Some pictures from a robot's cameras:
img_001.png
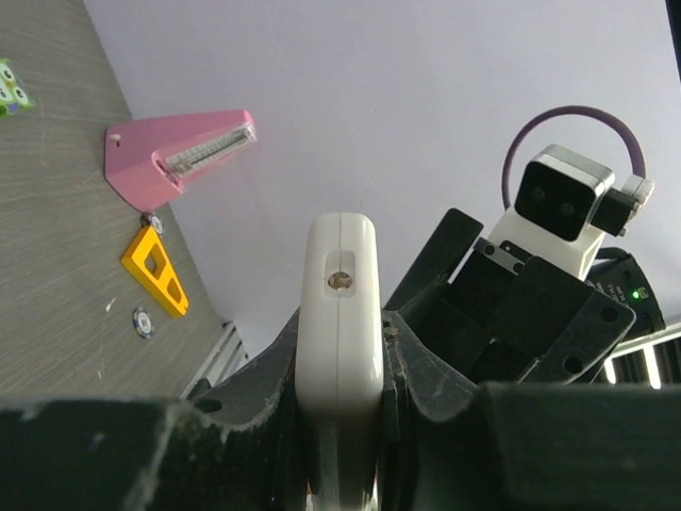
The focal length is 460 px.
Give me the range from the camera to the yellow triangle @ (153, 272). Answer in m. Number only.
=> 0.654
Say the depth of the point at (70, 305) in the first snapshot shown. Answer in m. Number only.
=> 0.474
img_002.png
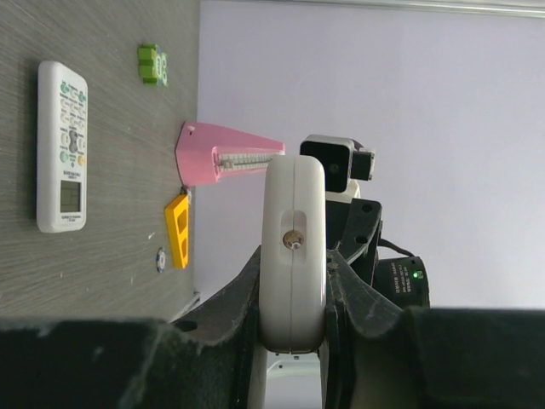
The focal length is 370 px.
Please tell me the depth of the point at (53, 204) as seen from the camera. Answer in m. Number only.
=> 0.292
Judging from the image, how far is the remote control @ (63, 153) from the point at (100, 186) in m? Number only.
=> 0.110
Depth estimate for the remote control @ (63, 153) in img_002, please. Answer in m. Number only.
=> 0.302
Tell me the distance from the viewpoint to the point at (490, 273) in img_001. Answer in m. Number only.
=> 0.272
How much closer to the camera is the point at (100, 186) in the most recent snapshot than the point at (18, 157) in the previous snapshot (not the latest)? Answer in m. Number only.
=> 0.063
